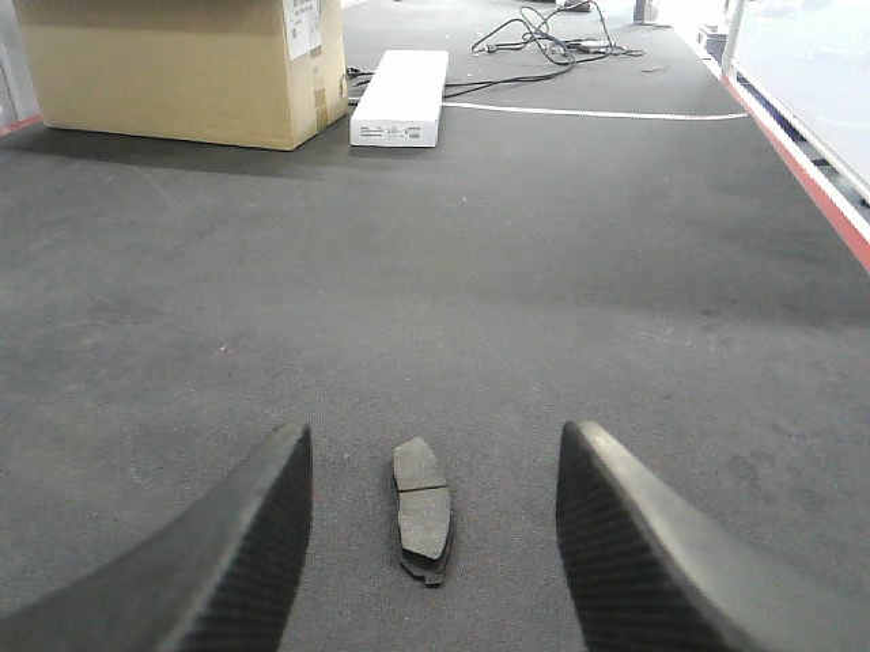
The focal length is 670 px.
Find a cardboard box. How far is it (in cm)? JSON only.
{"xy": [246, 74], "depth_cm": 100.2}
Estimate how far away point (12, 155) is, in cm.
102.9
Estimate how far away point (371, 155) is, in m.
1.038
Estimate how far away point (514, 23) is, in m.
2.180
